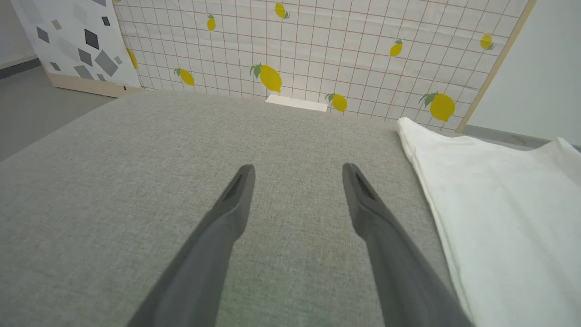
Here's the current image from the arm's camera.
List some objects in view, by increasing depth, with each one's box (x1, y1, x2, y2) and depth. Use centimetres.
1. lemon print backdrop: [113, 0, 527, 129], 66.1 cm
2. white board with gray squares: [12, 0, 141, 88], 85.5 cm

